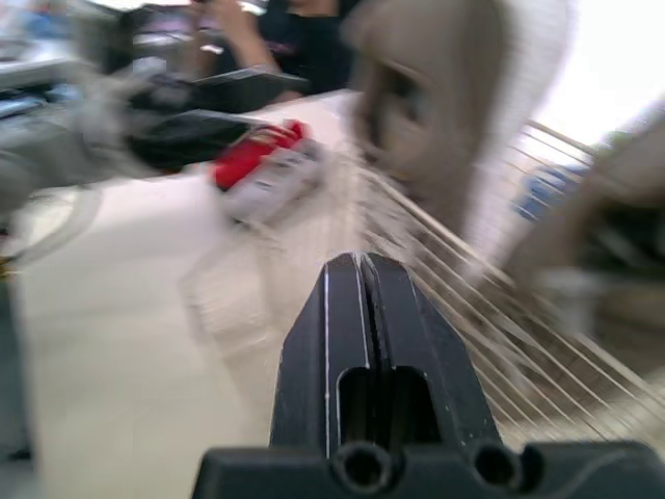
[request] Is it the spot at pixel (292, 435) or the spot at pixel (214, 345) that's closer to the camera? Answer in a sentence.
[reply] Between the spot at pixel (292, 435) and the spot at pixel (214, 345), the lens is nearest to the spot at pixel (292, 435).
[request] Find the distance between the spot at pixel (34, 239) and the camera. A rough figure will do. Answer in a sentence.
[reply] The photo places the spot at pixel (34, 239) at a depth of 19 inches.
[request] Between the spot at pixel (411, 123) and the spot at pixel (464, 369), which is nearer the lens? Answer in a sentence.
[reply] In the depth comparison of the spot at pixel (464, 369) and the spot at pixel (411, 123), the closer one is the spot at pixel (464, 369).
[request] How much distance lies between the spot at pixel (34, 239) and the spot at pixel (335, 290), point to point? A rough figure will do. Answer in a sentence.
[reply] Between the spot at pixel (34, 239) and the spot at pixel (335, 290), the distance is 21 inches.
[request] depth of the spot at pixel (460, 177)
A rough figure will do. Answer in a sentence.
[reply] Looking through the camera, the spot at pixel (460, 177) is about 10 inches away.
